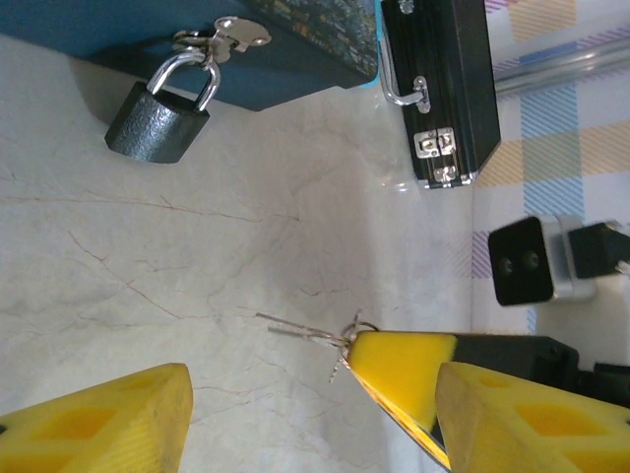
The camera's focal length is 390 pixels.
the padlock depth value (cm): 15
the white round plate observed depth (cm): Not found
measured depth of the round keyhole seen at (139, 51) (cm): Can't see any round keyhole
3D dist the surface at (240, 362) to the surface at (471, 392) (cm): 15
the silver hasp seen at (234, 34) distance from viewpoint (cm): 13
